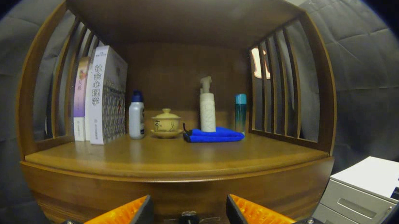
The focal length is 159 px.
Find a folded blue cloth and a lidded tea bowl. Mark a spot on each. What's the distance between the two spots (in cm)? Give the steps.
Folded blue cloth: pixel (214, 135), depth ≈ 37.3 cm
Lidded tea bowl: pixel (166, 123), depth ≈ 39.7 cm
Gap across the image ≈ 12.1 cm
Depth gap = 39.7 - 37.3 = 2.4 cm
Distance = √(gap across the image² + depth gap²) = √(12.1² + 2.4²) = 12.3 cm
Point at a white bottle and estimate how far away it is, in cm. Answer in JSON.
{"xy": [136, 117], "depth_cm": 37.9}
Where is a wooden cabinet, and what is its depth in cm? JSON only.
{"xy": [175, 192], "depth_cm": 16.7}
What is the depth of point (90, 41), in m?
0.315
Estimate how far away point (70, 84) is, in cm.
28.0
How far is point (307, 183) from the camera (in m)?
0.199
